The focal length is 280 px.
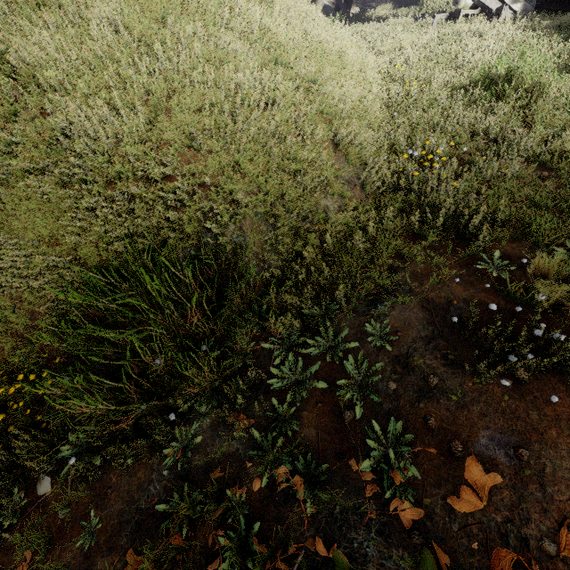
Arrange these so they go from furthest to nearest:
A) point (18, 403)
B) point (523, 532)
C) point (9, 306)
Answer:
point (9, 306), point (18, 403), point (523, 532)

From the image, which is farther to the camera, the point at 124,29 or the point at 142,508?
the point at 124,29

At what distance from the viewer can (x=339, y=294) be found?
210cm

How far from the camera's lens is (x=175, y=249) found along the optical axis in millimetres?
2373

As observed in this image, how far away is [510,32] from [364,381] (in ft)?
24.5

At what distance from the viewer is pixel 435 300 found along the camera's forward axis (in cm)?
194

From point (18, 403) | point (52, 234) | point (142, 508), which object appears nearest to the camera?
point (142, 508)

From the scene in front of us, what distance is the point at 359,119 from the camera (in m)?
3.42

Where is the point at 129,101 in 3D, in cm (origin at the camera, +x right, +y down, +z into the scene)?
(-125, -148, 229)

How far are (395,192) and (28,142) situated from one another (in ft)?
10.9

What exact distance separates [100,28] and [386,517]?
4016 mm

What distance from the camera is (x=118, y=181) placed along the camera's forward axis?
2334mm

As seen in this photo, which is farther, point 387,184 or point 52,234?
point 387,184

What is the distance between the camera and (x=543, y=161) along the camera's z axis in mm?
2666

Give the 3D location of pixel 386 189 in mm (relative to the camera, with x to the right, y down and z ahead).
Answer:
(1030, -967, 2879)

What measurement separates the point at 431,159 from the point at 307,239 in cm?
186

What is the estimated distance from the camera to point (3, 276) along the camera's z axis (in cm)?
244

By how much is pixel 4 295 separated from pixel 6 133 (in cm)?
135

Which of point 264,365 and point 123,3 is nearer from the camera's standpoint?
point 264,365

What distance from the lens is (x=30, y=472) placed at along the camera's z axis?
181cm

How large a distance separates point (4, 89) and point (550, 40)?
736 centimetres

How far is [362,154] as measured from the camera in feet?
9.73

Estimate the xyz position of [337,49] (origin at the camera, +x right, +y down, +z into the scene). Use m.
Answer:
(0.84, -3.72, 4.50)
